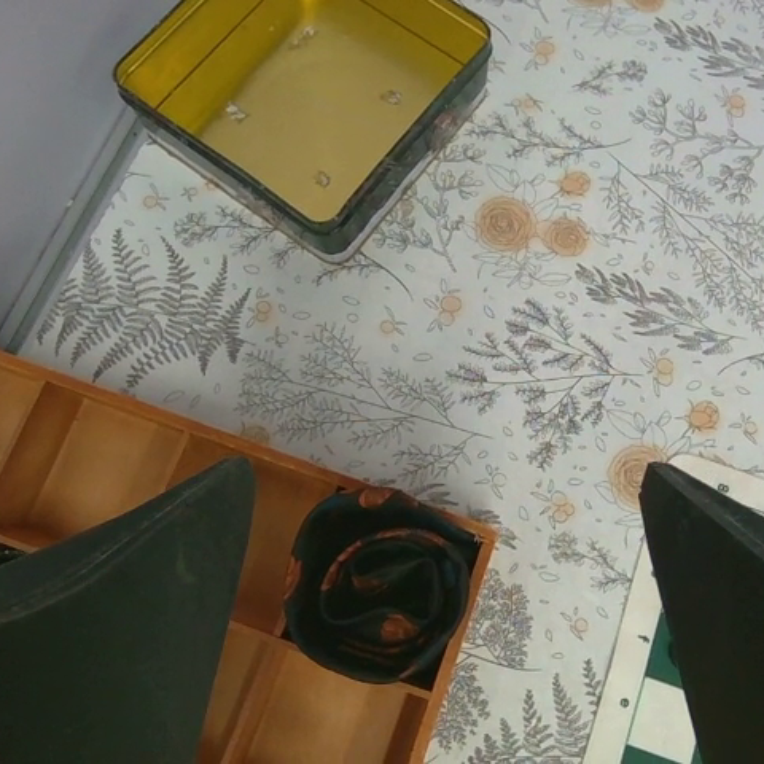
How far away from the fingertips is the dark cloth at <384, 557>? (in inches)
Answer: Around 8.1in, I'd say.
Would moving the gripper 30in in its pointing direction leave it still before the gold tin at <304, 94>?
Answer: No
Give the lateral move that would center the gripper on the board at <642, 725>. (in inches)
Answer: Close to 4.1in to the right.
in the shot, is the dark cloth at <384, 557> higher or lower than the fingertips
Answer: In the shot, the dark cloth at <384, 557> appears lower than the fingertips.
